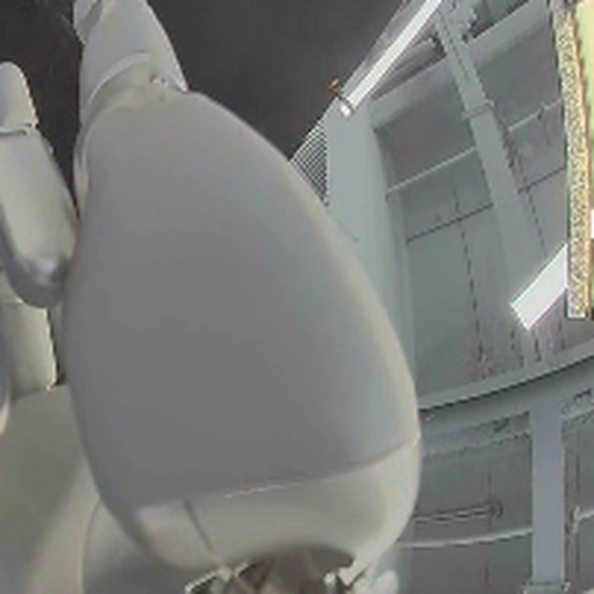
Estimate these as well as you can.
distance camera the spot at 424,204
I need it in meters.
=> The spot at 424,204 sits about 3.011 m away.
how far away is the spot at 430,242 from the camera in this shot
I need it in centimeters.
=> Maybe 290.1 cm.
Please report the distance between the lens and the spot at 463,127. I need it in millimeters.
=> It's roughly 2863 mm from the lens.
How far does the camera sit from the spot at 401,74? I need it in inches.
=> 124.7 in, roughly.
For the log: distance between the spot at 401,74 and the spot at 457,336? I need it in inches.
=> Around 67.8 in, point to point.
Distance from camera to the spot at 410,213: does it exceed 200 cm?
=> yes
